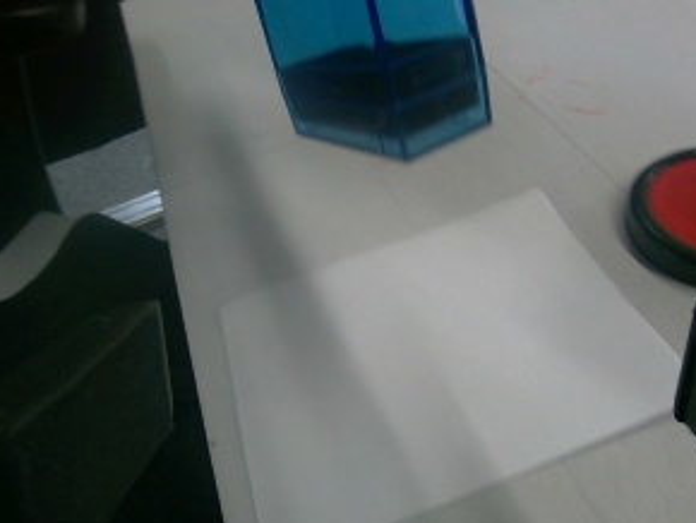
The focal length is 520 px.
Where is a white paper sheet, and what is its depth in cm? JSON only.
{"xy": [440, 365], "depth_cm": 19.2}
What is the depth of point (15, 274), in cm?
32.6
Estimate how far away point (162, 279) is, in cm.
29.1
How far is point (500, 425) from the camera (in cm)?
17.5
